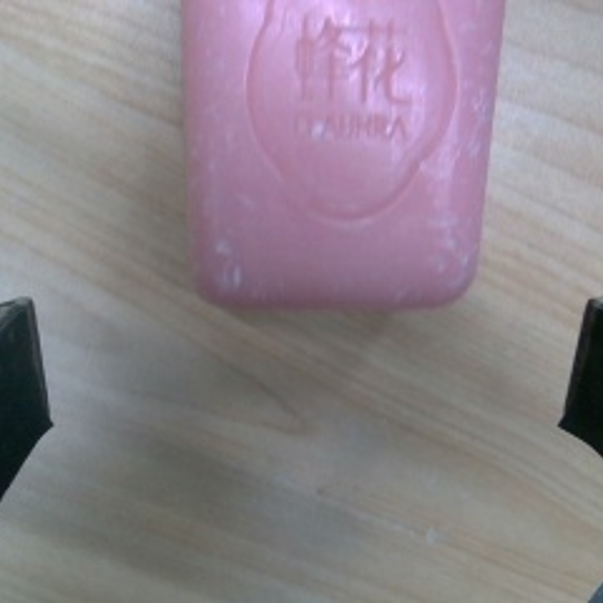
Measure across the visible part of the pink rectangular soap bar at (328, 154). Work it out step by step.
Physical size ≈ 4.9 cm
Edges: (189, 154), (488, 154)
Size in pixels = 488 - 189 = 299 px
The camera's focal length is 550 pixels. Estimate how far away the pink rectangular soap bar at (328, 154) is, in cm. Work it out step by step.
Depth = focal length × physical size / size in pixels = 550 × 4.9 / 299 = 9.0 cm
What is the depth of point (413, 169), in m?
0.088
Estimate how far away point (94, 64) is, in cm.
10.6
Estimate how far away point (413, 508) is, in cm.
13.8
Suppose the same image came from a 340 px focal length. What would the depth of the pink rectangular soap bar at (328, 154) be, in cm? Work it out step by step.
Depth = focal length × physical size / size in pixels = 340 × 4.9 / 299 = 5.6 cm
